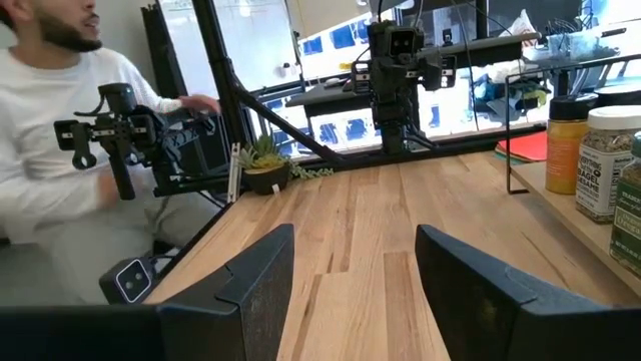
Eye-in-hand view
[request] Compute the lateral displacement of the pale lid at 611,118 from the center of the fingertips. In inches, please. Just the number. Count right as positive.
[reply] 10
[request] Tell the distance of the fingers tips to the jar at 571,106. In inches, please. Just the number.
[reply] 15
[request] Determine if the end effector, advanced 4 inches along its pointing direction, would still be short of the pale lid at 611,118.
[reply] Yes
